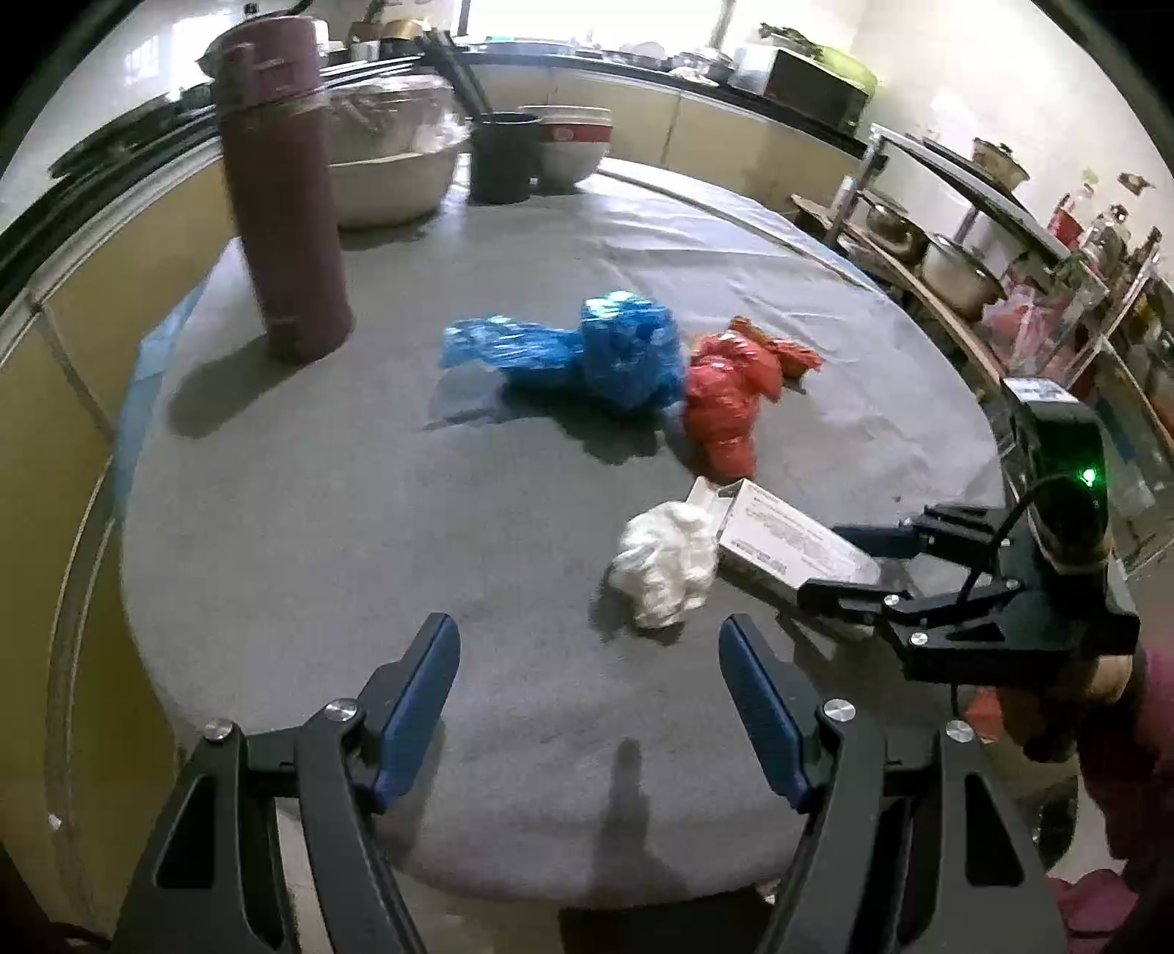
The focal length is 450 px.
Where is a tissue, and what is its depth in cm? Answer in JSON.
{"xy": [665, 566], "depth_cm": 18.0}
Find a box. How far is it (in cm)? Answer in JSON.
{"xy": [786, 540], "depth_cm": 20.6}
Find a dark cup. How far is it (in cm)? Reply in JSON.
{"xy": [503, 158], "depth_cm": 36.1}
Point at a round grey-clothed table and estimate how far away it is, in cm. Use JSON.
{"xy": [353, 529], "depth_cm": 18.7}
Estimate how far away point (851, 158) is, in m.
1.051
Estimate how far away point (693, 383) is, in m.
0.227
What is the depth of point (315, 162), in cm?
15.0
